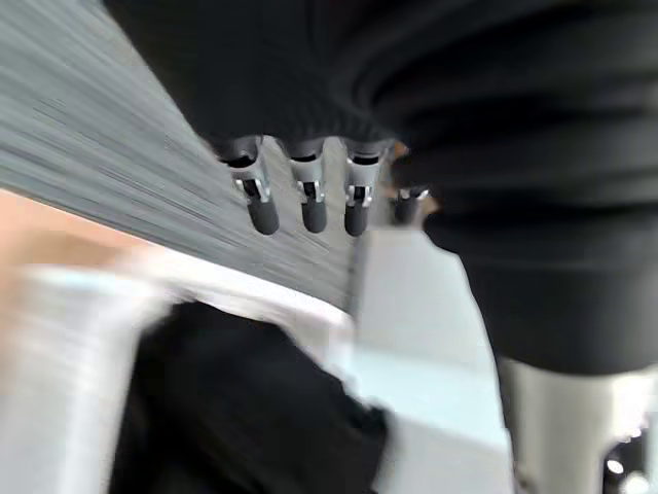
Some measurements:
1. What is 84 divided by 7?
84 divided by 7 is 12.
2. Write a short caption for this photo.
A blurry wrist view of a black robotic hand with metal-jointed fingers beside a streaky grey surface.
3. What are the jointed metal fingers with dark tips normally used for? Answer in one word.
Grasping
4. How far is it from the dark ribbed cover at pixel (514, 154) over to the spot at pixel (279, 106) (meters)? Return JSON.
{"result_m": 0.052}
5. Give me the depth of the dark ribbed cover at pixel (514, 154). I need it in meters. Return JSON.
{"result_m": 0.054}
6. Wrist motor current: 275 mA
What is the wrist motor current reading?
The wrist motor current is 275 mA.
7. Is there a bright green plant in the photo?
No, there isn't.
